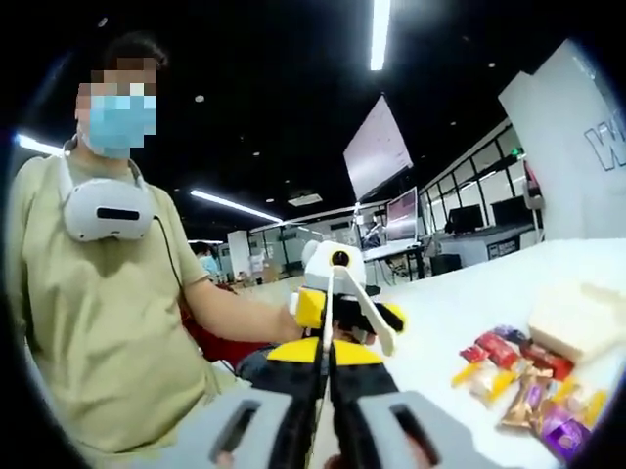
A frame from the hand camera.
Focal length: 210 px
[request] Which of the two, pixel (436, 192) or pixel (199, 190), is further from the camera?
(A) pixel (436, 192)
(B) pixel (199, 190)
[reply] A
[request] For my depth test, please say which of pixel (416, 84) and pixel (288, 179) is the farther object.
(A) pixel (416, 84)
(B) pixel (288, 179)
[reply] B
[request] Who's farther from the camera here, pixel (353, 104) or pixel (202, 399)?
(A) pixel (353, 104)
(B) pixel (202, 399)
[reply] A
